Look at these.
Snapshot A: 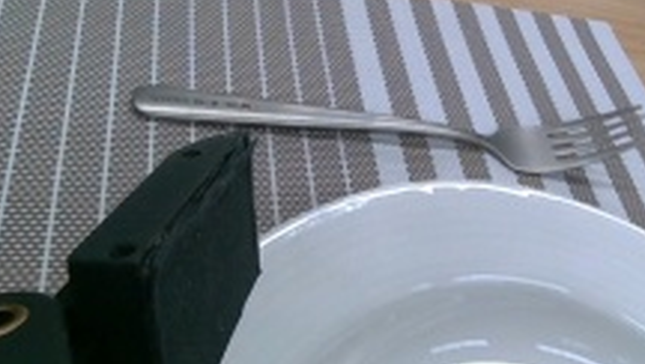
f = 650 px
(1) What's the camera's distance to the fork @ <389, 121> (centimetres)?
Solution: 24.5 centimetres.
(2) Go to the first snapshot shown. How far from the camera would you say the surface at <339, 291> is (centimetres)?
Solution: 16.6 centimetres.
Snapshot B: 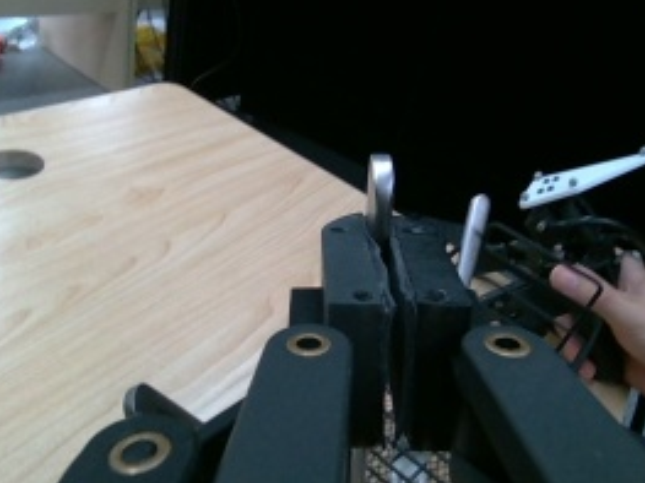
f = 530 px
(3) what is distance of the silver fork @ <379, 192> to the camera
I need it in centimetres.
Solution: 10.3 centimetres.
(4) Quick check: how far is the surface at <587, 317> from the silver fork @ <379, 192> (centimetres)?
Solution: 31.9 centimetres.
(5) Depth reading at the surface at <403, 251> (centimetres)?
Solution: 9.7 centimetres.
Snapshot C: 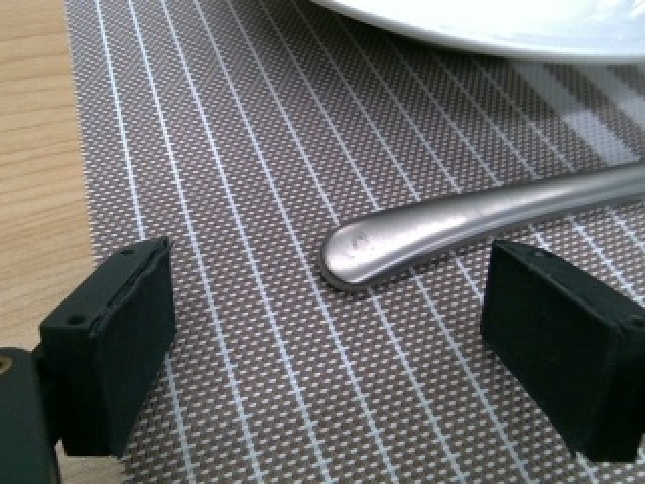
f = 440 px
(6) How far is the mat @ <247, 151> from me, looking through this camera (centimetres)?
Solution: 13.5 centimetres.
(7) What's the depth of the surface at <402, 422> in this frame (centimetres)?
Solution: 9.6 centimetres.
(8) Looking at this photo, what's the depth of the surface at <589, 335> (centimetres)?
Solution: 6.8 centimetres.
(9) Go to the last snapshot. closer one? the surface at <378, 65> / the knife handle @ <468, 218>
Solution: The knife handle @ <468, 218>.
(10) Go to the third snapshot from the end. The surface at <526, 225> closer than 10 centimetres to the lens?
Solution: No.
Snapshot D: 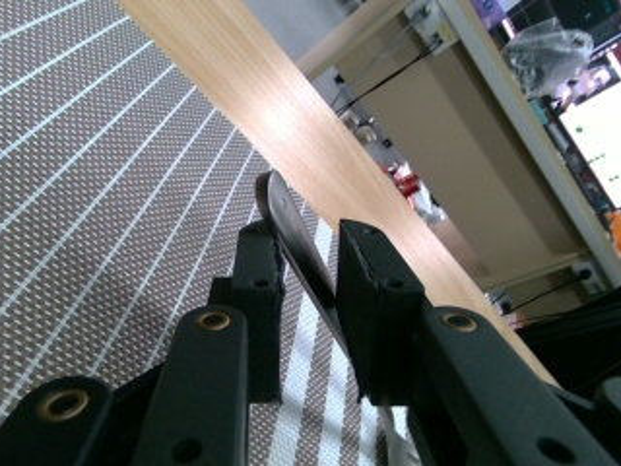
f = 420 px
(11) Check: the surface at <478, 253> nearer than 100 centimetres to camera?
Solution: No.
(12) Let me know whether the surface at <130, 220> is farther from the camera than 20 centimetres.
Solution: No.
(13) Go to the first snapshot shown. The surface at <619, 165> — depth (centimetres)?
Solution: 26.2 centimetres.
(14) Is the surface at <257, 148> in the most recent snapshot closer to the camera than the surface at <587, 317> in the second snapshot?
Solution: Yes.
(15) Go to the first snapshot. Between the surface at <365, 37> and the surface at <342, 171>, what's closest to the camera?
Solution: The surface at <342, 171>.
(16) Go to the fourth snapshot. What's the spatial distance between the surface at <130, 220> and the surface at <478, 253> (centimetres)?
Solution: 187.8 centimetres.
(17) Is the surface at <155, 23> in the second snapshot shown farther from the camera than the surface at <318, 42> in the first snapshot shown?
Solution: Yes.
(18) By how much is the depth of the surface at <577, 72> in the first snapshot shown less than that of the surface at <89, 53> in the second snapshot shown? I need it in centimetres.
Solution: 175.8 centimetres.
